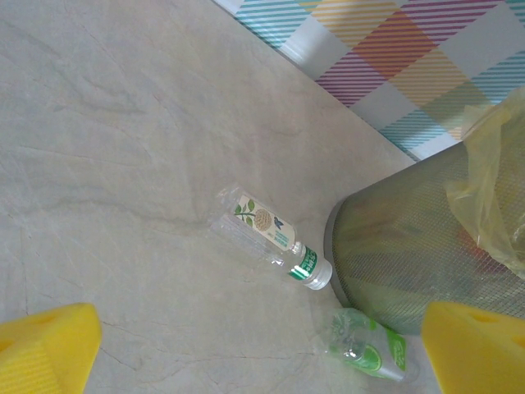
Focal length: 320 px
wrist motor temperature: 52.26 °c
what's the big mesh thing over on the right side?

a mesh trash bin

Depth to the object seen at x=124, y=163, please. Give it in inches. Round it.

13 inches.

I'm wondering whether the crumpled green-labelled bottle seen at x=369, y=348 is less wide than 5 inches.

Yes.

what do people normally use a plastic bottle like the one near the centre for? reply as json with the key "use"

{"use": "holding drinks"}

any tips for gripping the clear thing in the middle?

squeeze gently, it's thin and crushes easily

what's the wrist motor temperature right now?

the wrist motor is at 52.26 °c.

